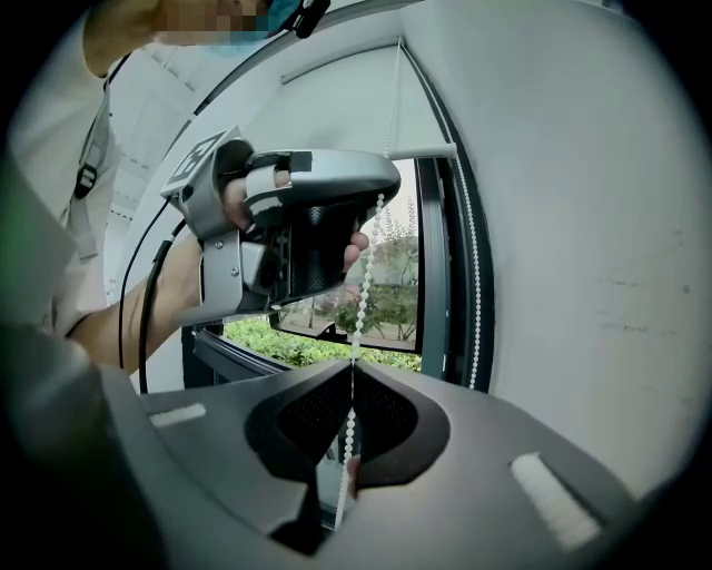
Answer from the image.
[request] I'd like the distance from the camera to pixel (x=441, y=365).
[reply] About 20 cm.
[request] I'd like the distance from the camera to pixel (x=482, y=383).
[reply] About 15 cm.
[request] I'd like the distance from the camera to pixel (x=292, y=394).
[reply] About 5 cm.
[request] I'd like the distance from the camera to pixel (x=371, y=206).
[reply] About 14 cm.
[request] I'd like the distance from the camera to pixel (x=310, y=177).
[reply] About 11 cm.
